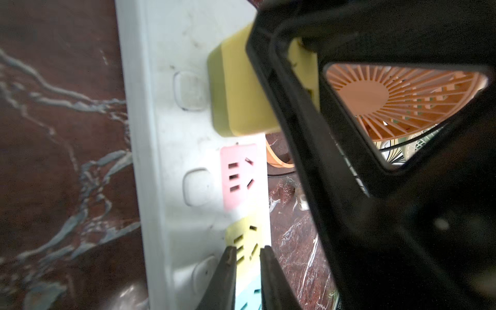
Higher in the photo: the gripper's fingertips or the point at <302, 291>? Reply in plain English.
The gripper's fingertips are higher in the photo.
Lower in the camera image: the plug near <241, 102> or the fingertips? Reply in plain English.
In the camera image, the fingertips appear lower than the plug near <241, 102>.
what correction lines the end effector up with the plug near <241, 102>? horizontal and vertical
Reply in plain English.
The sideways and vertical offset from the gripper's axis to the plug near <241, 102> is 0 cm to the left and 7 cm up.
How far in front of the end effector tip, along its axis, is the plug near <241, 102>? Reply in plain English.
Ignoring sideways offset, the plug near <241, 102> is ahead of the fingertips along the approach axis by 2 cm.
